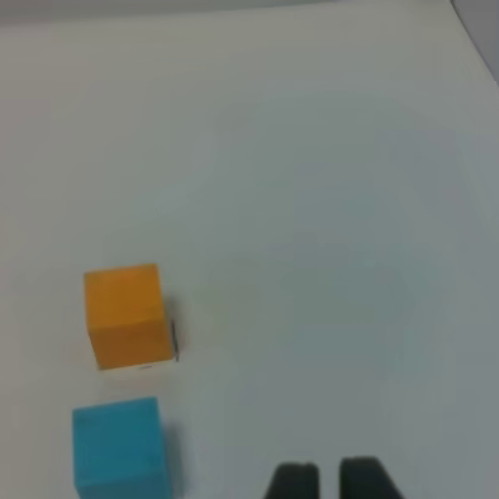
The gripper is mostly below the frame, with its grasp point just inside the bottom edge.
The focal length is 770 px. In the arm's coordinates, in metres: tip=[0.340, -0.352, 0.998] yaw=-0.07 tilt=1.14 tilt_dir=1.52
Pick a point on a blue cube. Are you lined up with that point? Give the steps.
Blue cube: pixel (120, 462)
Where the gripper would land if lowered straight down: below the picture
Gap right in the picture: about -0.083 m
Gap up in the picture: about 0.131 m
Picture right, in the arm's axes = (cos(yaw), sin(yaw)) = (cos(-0.07), sin(-0.07)) = (0.998, -0.070)
Picture up, in the arm's axes = (-sin(yaw), cos(yaw)) = (0.070, 0.998)
Move = gap right * picture right + gap up * picture up = -0.083 * (0.998, -0.070) + 0.131 * (0.070, 0.998) = (-0.074, 0.137) m
Goal = tip + move = (0.340, -0.352) + (-0.074, 0.137) = (0.266, -0.215) m
Distance to move = sqrt((-0.074)^2 + 0.137^2) = 0.156 m
Lined up (within 0.02 m)? 0.156 >= 0.02, so no
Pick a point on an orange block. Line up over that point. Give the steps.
Orange block: pixel (126, 322)
Where the gripper would land if lowered straight down: below the picture
Gap right in the picture: about -0.091 m
Gap up in the picture: about 0.213 m
Picture right, in the arm's axes = (cos(yaw), sin(yaw)) = (cos(-0.07), sin(-0.07)) = (0.998, -0.070)
Picture up, in the arm's axes = (-sin(yaw), cos(yaw)) = (0.070, 0.998)
Move = gap right * picture right + gap up * picture up = -0.091 * (0.998, -0.070) + 0.213 * (0.070, 0.998) = (-0.076, 0.219) m
Goal = tip + move = (0.340, -0.352) + (-0.076, 0.219) = (0.264, -0.133) m
Distance to move = sqrt((-0.076)^2 + 0.219^2) = 0.232 m
Lined up already (within 0.02 m)? 0.232 >= 0.02, so no
